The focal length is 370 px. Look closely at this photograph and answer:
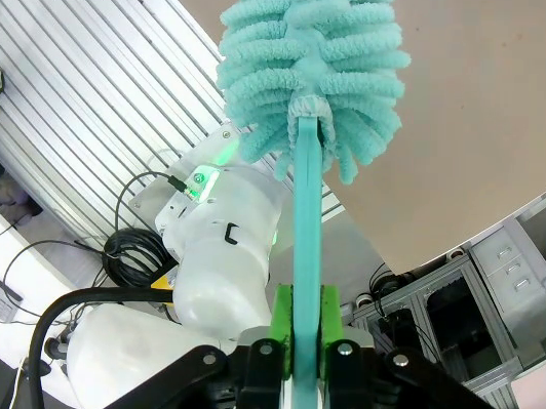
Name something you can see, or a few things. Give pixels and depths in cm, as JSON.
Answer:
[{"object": "teal fluffy duster", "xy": [308, 46], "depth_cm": 11.3}]

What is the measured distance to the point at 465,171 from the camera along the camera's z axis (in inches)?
15.37

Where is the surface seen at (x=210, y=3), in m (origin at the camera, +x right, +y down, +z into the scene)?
(-0.060, -0.195, 0.325)

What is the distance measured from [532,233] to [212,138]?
1.195 m

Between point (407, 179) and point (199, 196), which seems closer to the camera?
point (407, 179)

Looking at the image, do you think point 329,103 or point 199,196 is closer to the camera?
point 329,103

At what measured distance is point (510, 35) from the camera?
303 mm

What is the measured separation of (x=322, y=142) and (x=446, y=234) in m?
0.382

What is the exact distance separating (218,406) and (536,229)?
139.0 centimetres

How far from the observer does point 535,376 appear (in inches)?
31.66

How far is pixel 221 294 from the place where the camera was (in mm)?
348

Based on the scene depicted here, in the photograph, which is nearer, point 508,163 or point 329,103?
point 329,103

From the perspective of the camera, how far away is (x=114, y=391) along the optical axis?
226 mm

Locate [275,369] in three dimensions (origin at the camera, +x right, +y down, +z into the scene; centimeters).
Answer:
(0.1, 4.3, 9.0)

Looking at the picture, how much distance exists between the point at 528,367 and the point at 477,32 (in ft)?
3.655

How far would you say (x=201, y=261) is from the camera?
373 millimetres

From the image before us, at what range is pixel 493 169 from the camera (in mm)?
383

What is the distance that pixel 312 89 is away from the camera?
113mm
